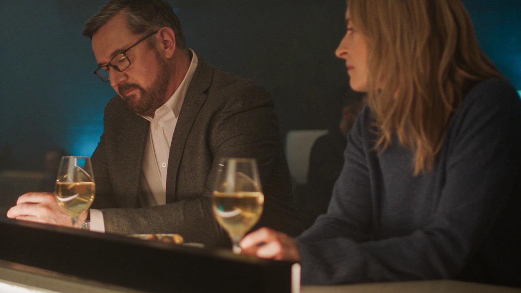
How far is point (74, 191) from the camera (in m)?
2.544
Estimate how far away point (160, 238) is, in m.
2.350
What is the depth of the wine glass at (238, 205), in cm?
222.6
